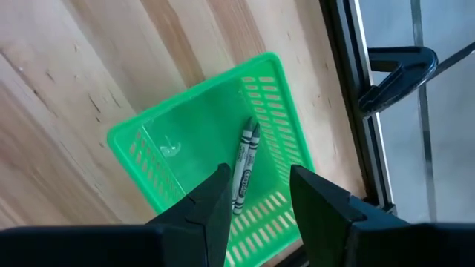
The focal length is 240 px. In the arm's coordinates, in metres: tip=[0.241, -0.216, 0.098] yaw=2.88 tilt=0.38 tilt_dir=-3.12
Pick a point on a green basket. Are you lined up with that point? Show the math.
Green basket: at (167, 151)
Where the gripper would land: (208, 125)
Offset right in the picture: about -0.035 m
Offset up in the picture: about -0.020 m
Picture right, in the arm's axes = (cos(yaw), sin(yaw)) = (cos(2.88), sin(2.88)) = (-0.966, 0.259)
Picture up, in the arm's axes = (-sin(yaw), cos(yaw)) = (-0.259, -0.966)
Move = offset right * picture right + offset up * picture up = -0.035 * (-0.966, 0.259) + (-0.020) * (-0.259, -0.966) = (0.039, 0.010) m
New position = tip + move = (0.241, -0.216) + (0.039, 0.010) = (0.280, -0.206) m
Distance to move = sqrt(0.039^2 + 0.010^2) = 0.040 m
Lined up (within 0.02 m)? 0.040 >= 0.02, so no
